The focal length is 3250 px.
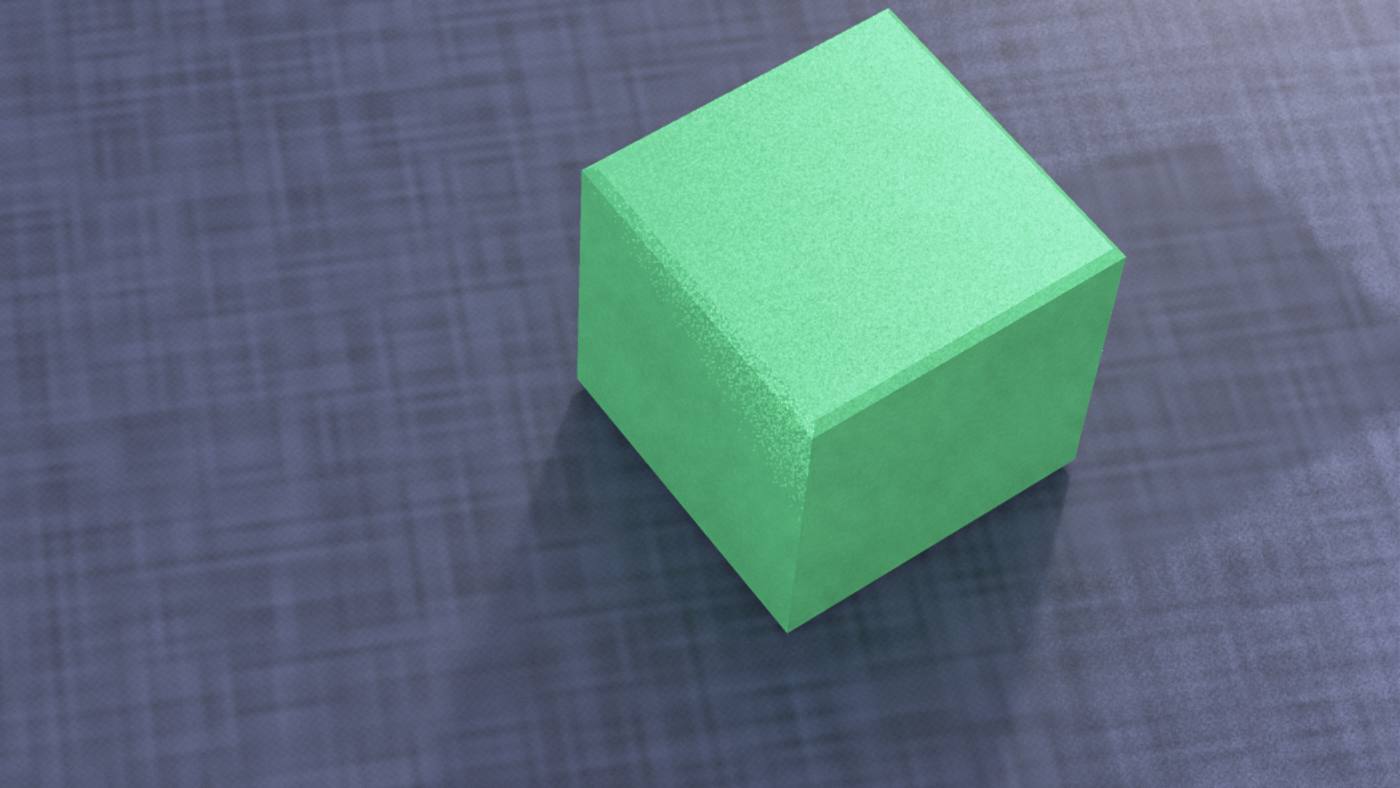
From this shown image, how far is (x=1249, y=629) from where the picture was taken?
40.7 centimetres

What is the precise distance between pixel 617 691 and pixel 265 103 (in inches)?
4.08

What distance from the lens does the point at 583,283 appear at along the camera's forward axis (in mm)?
404

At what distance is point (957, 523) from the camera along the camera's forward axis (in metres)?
0.410

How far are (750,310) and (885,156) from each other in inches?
1.11

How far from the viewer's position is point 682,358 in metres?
0.388

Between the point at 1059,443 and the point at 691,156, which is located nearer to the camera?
the point at 691,156

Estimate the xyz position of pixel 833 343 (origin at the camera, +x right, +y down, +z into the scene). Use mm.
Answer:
(15, -6, 372)

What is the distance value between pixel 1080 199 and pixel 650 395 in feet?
0.250

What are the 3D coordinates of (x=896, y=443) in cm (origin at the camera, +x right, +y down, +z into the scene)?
(2.3, 0.6, 38.1)

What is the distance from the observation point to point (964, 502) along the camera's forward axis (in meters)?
0.407

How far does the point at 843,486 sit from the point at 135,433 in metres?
0.096

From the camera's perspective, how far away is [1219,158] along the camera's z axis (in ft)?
1.474

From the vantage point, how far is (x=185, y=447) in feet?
1.362

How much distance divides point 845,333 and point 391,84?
0.104 metres

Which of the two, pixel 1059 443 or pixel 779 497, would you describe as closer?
pixel 779 497

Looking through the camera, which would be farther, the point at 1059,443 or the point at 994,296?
the point at 1059,443

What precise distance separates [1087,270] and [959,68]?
0.271 ft

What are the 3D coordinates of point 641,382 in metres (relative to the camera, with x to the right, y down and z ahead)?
(-0.007, -0.001, 0.403)

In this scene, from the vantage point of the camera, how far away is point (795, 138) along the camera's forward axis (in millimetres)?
389

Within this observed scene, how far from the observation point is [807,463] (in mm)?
371
